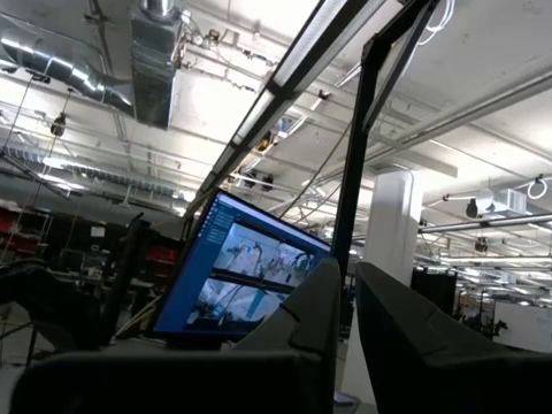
Operator: Range to point [493, 167] (meters)? No need to be exact. Number only.
Robot: 2.3
Operator: Estimate the camera's range to point [120, 150]. Measure in meters. No need to be exact. Number only.
Robot: 3.9
Operator: Which one is more distant from the lens: point [301, 145] or point [392, 330]?
Robot: point [301, 145]
Operator: Please report the distance between the lens and point [51, 182]. Measure in meters. No need to be exact. Number only.
Robot: 4.3
